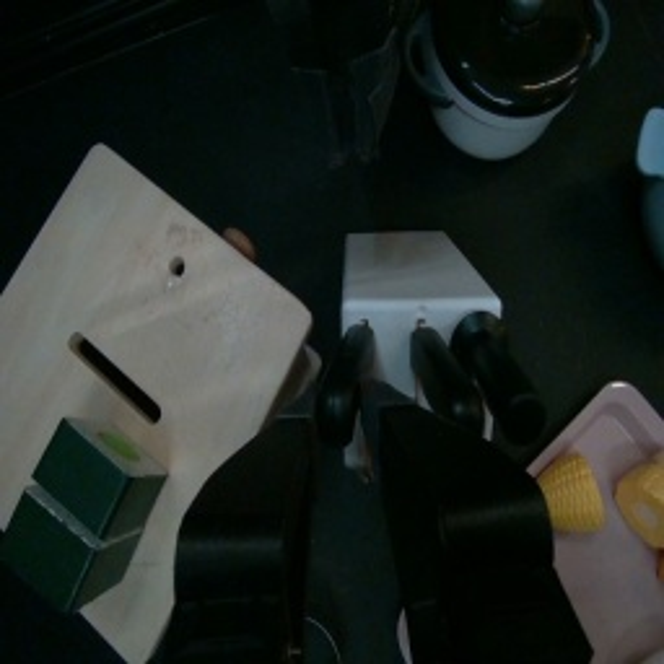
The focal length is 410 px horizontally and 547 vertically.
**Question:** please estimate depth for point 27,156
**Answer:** 34.1 centimeters

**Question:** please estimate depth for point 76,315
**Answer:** 20.6 centimeters

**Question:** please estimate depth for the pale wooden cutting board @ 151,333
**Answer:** 20.3 centimeters

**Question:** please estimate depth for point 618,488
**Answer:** 27.0 centimeters

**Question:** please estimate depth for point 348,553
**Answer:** 28.2 centimeters

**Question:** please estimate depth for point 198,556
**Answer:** 6.9 centimeters

